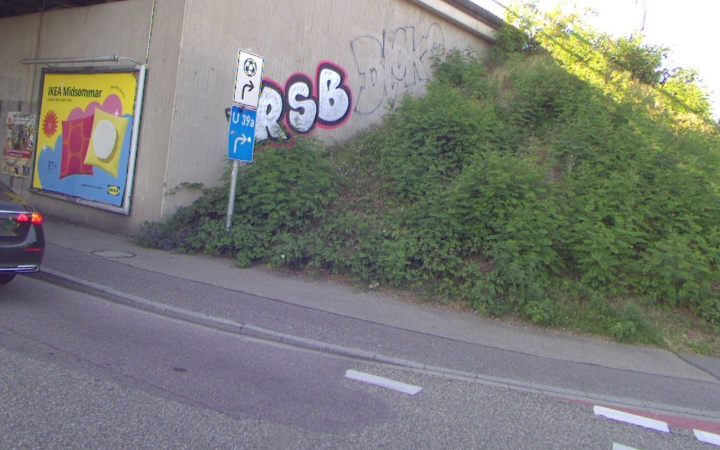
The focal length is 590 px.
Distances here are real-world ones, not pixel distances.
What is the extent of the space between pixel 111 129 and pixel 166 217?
233cm

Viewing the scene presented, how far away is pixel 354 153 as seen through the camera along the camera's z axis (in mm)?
12598

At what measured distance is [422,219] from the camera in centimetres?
986

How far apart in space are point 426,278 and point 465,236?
60.0 inches

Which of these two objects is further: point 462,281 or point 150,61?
point 150,61

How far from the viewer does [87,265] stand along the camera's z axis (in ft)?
26.3

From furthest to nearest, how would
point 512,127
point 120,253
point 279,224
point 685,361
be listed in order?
1. point 512,127
2. point 279,224
3. point 120,253
4. point 685,361

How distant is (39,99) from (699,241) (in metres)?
13.1

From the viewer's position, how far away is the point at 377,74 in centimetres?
1425

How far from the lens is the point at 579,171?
1043 cm

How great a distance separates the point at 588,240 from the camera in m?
8.91

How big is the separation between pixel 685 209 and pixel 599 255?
222cm

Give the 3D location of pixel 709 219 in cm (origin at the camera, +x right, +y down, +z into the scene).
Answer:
(544, -9, 948)

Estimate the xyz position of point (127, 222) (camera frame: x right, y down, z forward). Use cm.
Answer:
(-445, -5, 1106)

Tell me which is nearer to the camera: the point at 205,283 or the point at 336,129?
the point at 205,283

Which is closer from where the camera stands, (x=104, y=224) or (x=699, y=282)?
(x=699, y=282)

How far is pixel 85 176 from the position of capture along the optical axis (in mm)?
11750

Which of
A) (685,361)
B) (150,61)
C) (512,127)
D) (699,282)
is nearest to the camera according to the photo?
(685,361)

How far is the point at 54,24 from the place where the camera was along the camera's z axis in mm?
12867

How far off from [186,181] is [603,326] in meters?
7.30

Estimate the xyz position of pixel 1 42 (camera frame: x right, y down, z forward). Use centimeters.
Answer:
(-907, -445, 1430)

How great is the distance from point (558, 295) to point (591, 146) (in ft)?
11.5

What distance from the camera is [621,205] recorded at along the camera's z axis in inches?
355
